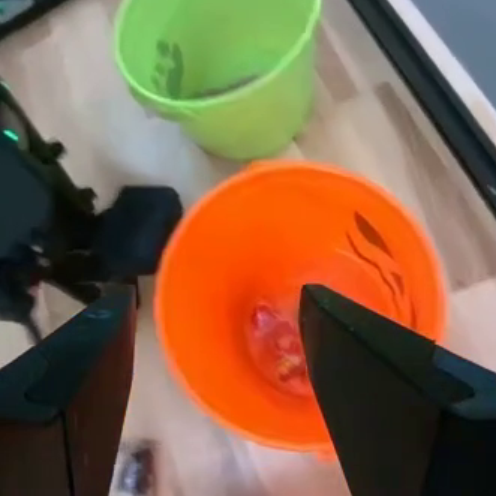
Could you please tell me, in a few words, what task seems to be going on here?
Moving small items between containers, it seems.
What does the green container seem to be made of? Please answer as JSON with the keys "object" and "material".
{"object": "green container", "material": "plastic"}
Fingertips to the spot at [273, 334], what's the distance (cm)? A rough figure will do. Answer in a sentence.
The separation between the fingertips and the spot at [273, 334] measures 25 cm.
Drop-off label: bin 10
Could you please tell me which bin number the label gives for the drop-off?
Bin 10
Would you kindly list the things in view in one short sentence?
There is an orange bucket with a small red item in clear wrapping inside, a green bucket, dark gripper fingers and some black equipment on a pale wood-look surface.
